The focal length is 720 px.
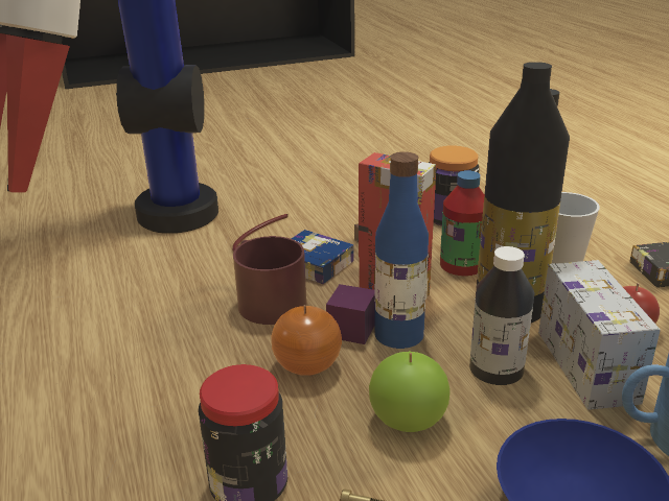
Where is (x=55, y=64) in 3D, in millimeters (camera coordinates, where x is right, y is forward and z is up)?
(-201, 521, 135)

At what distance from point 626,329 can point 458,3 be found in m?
2.289

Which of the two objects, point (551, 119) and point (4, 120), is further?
point (4, 120)

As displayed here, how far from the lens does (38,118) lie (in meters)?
0.530

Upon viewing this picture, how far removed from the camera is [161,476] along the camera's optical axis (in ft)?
2.257

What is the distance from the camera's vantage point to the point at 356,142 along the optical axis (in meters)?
1.466

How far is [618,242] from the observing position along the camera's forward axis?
1075 millimetres

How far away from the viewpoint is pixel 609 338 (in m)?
0.713

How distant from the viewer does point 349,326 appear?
859 millimetres

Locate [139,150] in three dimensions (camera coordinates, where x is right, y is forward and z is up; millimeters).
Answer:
(-391, 1448, 200)

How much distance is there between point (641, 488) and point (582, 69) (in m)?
1.495

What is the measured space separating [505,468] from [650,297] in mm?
323

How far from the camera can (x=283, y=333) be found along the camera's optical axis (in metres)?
0.784

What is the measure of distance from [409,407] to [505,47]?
168.6cm

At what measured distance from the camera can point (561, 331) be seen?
2.649 ft

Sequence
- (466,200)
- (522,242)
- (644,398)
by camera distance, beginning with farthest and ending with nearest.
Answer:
(466,200), (522,242), (644,398)

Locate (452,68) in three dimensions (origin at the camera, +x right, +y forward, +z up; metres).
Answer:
(0.317, 1.946, 0.491)

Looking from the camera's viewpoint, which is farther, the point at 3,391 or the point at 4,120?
the point at 4,120

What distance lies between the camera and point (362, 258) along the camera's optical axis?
0.939 meters

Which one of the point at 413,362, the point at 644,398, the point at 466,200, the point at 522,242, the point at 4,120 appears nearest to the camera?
the point at 413,362

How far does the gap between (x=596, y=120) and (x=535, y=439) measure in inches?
41.30

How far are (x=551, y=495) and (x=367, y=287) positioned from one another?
380mm
